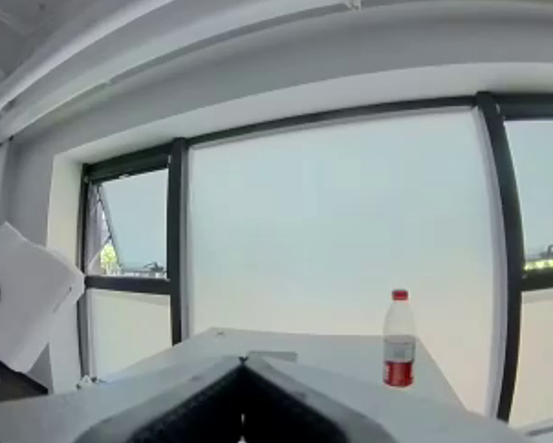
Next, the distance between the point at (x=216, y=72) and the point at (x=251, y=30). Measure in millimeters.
~274 mm
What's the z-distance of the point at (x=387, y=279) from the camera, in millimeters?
~1259 mm
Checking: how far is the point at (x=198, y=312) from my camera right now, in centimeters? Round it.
~150 cm
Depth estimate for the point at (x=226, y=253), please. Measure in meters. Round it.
~1.49 m
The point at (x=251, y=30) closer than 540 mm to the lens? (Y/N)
N
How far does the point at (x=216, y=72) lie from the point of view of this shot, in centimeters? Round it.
~123 cm
